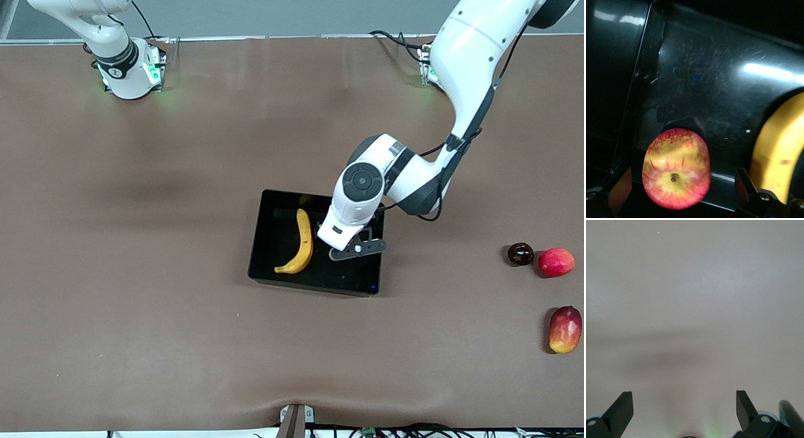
Of the spot at pixel (600, 134) and the spot at pixel (633, 115), which lies nearer to the camera?
=> the spot at pixel (600, 134)
Let me know whether the spot at pixel (631, 70) is farther from the camera than 50 cm.
=> no
So how far is the spot at pixel (739, 62) from the apple near (676, 175)?
=> 13.7 cm
Of the spot at pixel (801, 129) and the spot at pixel (657, 108), which sits deeper in the scene?
=> the spot at pixel (657, 108)
Which sits in front relative to the camera, the spot at pixel (739, 62) or the spot at pixel (673, 168)?
=> the spot at pixel (673, 168)
Along the viewing direction, how far away is the apple near (676, 175)?
=> 15.4 cm
Measure the spot at pixel (633, 115) to the spot at pixel (600, 134), straight line.
=> 4.8 cm
